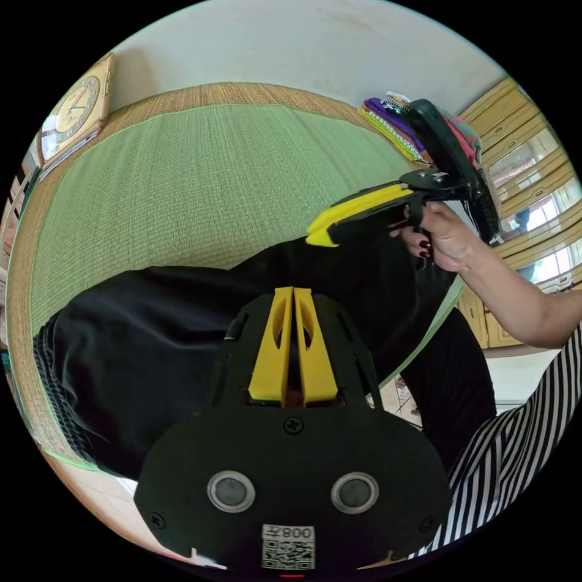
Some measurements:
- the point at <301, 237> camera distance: 0.280 meters
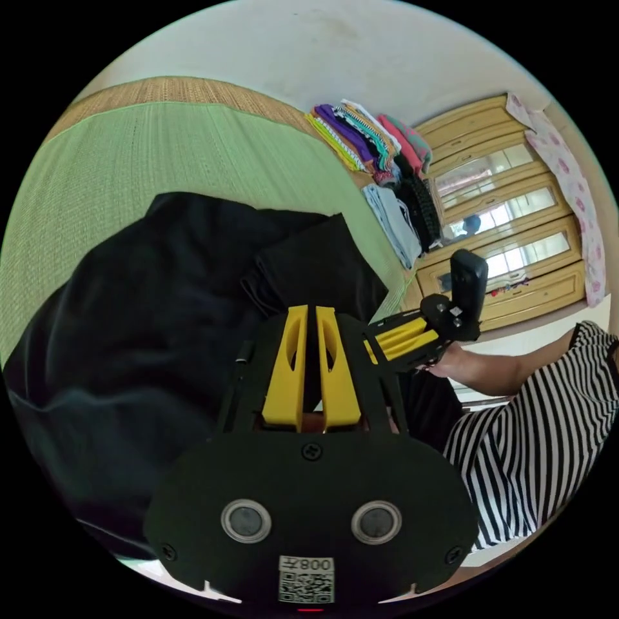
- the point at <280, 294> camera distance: 0.264 meters
